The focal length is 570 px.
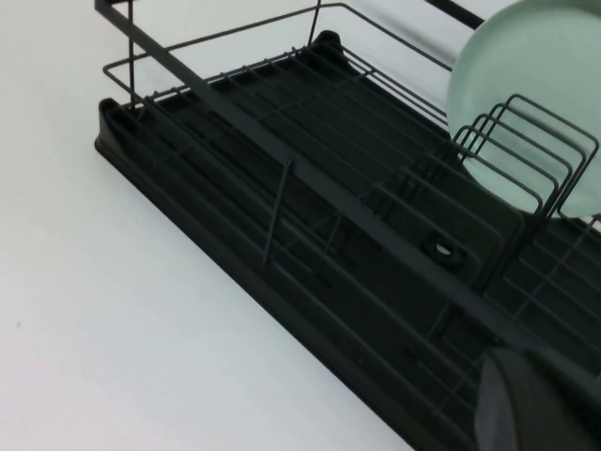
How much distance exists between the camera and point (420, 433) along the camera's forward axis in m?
0.344

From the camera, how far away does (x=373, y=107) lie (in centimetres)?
56.3

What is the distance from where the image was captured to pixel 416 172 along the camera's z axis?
1.675ft

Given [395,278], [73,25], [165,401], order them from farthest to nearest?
1. [73,25]
2. [395,278]
3. [165,401]

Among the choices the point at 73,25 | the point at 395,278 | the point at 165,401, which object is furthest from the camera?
the point at 73,25

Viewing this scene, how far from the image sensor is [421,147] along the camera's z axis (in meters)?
0.536

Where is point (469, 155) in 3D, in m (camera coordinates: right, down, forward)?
(0.147, -0.071, 0.494)

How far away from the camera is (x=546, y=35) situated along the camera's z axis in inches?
18.32

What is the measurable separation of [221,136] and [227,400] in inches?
9.03

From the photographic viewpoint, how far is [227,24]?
1.951ft

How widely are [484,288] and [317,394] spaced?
140 millimetres

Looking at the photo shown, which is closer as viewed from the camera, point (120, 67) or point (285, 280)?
point (285, 280)

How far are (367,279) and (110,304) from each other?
6.97 inches

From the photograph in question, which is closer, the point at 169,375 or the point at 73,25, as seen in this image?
the point at 169,375

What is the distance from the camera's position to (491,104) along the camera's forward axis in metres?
0.512

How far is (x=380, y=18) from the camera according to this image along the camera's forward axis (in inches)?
26.12

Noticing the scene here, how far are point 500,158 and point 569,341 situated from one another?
17.8 centimetres

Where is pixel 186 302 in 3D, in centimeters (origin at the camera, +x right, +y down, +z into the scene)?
(-7.5, 4.3, 38.2)

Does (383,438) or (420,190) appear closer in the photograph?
(383,438)

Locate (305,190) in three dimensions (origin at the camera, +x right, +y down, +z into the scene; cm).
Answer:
(0.6, -3.9, 46.0)

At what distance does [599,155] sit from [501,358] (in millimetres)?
435

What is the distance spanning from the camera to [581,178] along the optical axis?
48.6 centimetres

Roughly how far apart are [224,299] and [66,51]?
0.293 m
